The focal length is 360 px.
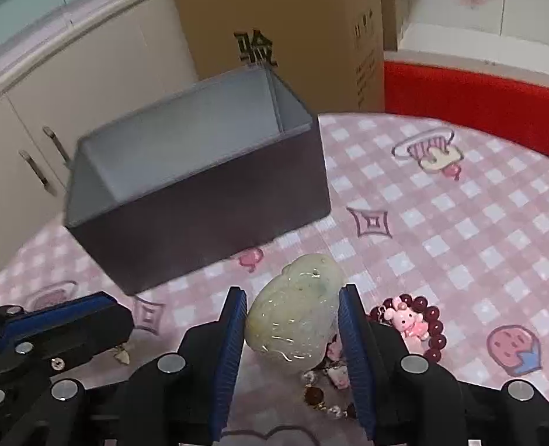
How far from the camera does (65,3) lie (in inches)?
24.94

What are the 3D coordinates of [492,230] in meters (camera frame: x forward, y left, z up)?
(0.189, -0.130, -0.006)

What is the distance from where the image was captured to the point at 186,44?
0.900 m

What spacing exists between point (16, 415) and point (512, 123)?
127.7cm

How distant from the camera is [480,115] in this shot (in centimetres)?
99.8

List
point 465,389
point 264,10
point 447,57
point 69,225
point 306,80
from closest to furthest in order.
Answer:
1. point 465,389
2. point 69,225
3. point 264,10
4. point 306,80
5. point 447,57

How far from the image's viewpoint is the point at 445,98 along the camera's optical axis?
1021mm

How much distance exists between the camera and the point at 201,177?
0.563 feet

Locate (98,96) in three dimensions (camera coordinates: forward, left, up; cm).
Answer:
(71.6, 40.4, 28.1)

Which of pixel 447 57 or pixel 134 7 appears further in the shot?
pixel 447 57

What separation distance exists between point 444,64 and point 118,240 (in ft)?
3.734

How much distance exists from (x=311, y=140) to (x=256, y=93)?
0.305 ft

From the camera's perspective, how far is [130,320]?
13.9cm

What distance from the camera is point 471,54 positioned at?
3.108ft

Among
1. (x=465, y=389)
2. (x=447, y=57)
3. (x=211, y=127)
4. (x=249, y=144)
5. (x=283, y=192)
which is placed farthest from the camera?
(x=447, y=57)

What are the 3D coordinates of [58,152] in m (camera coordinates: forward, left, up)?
(0.664, 0.466, 0.144)

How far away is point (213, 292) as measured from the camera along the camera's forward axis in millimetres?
205

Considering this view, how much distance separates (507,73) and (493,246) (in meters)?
1.044

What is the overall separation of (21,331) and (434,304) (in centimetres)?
19.0

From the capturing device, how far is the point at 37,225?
2.146ft

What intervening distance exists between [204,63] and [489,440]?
3.324 ft

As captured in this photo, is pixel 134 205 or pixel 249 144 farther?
pixel 249 144

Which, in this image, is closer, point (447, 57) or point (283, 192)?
point (283, 192)
